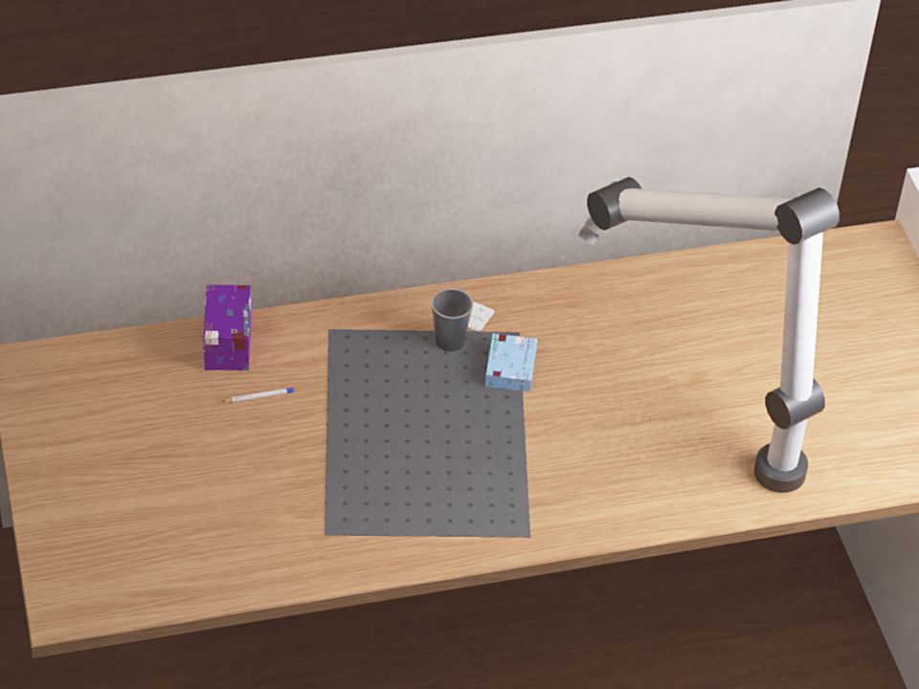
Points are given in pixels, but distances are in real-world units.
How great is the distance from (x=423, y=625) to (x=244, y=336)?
896 mm

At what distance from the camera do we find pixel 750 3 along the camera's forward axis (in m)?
5.741

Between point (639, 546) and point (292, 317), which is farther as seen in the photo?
point (292, 317)

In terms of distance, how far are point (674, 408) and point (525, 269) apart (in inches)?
26.06

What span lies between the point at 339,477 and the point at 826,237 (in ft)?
3.160

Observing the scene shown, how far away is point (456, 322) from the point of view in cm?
382.5

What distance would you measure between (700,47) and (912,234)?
47.0 centimetres

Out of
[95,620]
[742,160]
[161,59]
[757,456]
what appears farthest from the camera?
[161,59]

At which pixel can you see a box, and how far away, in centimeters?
(511, 363), 383.5 centimeters

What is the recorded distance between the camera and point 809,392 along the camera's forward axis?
11.786ft

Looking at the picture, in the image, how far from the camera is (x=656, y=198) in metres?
3.550

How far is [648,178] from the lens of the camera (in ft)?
14.151

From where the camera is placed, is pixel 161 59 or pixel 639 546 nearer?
pixel 639 546

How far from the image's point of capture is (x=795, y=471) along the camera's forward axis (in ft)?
12.141

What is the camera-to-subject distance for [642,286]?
4.004 meters

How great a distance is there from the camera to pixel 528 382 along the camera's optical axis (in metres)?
3.816

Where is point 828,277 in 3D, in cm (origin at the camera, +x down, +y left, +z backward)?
(-10.9, -60.2, -403.7)

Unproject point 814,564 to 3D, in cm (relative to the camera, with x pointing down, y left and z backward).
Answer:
(40.9, -66.0, -460.3)
